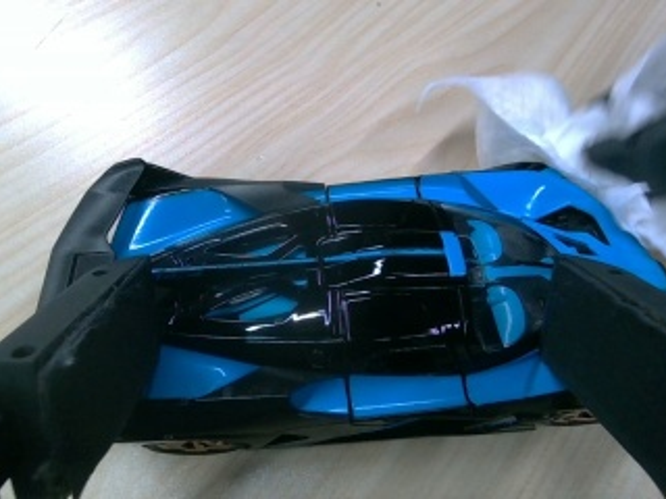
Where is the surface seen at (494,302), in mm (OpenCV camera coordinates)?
(33, 11, 94)

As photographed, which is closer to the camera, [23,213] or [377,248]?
[377,248]

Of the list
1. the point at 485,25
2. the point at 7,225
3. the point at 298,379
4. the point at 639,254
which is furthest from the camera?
the point at 485,25

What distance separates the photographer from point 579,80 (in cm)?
19.0

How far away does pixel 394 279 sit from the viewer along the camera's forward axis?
91 mm

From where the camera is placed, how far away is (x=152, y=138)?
165mm

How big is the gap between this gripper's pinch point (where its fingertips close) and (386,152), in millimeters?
69

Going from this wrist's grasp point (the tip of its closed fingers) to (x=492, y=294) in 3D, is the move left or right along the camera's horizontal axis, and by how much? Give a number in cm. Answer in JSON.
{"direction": "right", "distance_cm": 3.0}

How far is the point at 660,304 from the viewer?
7.0 cm

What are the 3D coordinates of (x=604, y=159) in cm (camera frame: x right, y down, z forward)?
(6.5, -2.2, 11.2)

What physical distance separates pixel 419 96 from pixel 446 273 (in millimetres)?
111

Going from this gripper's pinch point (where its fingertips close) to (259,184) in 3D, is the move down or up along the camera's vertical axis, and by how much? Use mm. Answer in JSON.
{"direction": "up", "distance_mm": 23}

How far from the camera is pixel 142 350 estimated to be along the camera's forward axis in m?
0.080

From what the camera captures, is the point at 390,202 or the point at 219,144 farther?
the point at 219,144

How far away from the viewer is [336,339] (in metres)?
0.088

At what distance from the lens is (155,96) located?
0.580 feet

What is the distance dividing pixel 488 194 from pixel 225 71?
125 millimetres

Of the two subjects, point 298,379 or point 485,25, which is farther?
point 485,25

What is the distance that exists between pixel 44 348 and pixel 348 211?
6.4 cm

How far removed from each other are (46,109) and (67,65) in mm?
27

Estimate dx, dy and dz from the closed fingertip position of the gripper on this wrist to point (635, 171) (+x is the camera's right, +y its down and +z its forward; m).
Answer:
(0.073, -0.027, 0.003)

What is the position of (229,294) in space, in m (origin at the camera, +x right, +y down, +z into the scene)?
(-0.021, 0.009, 0.090)

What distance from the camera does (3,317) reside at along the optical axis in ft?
0.412

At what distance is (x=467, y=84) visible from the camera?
18.2cm

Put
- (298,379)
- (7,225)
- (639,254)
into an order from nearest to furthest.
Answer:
(298,379) < (639,254) < (7,225)

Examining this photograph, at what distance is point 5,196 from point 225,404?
0.122 m

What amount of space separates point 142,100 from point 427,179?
0.123 m
